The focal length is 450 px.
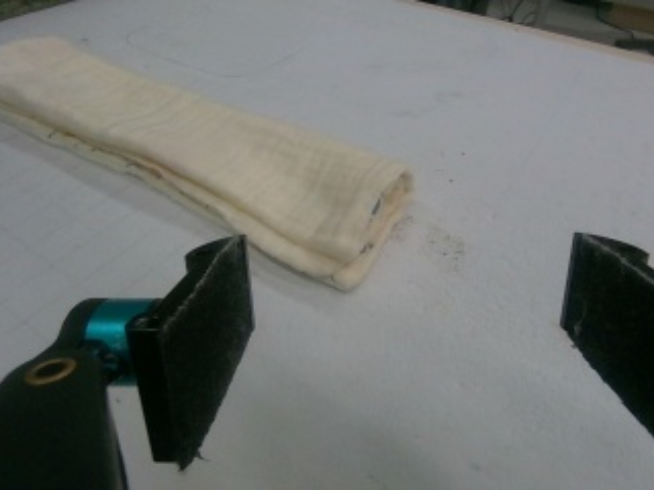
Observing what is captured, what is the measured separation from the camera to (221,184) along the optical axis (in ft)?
0.722

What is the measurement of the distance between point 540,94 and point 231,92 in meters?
0.224

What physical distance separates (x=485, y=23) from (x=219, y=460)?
42.9 cm

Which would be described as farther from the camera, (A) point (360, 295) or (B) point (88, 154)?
(B) point (88, 154)

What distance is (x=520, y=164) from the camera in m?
0.257

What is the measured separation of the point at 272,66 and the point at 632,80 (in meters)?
0.283

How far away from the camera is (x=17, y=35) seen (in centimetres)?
39.9

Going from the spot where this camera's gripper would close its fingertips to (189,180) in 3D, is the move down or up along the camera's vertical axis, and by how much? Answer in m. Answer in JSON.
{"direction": "up", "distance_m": 0.039}

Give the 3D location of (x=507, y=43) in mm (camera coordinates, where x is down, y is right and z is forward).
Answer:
(-178, 160, 379)

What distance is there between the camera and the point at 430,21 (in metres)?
0.418

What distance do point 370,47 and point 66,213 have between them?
0.871 ft

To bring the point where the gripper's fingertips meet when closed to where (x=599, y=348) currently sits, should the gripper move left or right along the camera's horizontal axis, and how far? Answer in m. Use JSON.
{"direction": "right", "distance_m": 0.039}

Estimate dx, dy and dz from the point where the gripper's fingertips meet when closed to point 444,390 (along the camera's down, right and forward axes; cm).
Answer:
(4.8, 2.6, 5.0)

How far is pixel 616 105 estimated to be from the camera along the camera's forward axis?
30.4 cm

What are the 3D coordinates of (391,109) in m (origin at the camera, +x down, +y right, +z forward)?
(-0.093, 0.045, 0.302)

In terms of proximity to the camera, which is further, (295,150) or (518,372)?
(295,150)

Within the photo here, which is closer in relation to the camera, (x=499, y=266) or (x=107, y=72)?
(x=499, y=266)

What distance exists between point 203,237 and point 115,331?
0.148 metres

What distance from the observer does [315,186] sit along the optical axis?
0.217m

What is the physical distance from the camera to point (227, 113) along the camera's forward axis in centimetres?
26.2

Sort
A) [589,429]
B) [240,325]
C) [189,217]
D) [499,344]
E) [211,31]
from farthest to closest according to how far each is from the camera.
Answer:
[211,31]
[189,217]
[499,344]
[589,429]
[240,325]

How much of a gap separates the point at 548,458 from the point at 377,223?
4.62 inches

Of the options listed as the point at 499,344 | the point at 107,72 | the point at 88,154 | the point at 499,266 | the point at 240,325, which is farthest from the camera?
the point at 107,72

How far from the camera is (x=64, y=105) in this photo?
27.1 cm

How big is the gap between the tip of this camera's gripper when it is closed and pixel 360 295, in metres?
0.084

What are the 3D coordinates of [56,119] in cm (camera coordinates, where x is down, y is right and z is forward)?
(-7.2, -15.5, 26.6)

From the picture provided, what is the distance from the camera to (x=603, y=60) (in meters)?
0.356
